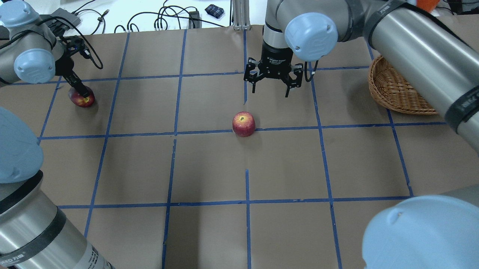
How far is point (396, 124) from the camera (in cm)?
86.4
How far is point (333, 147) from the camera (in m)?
0.84
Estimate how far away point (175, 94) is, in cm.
95.8
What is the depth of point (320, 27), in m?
0.40
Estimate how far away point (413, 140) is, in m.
0.83
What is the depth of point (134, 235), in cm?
76.6
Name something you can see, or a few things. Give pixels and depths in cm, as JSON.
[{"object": "dark blue checkered pouch", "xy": [215, 11], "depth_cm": 121.1}, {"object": "black cables on desk", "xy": [170, 17], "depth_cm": 122.9}, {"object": "aluminium frame post", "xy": [240, 8], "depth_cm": 97.3}]
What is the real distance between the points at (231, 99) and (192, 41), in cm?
32.3
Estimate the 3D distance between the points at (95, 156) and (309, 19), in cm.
79.5
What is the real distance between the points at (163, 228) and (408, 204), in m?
0.69
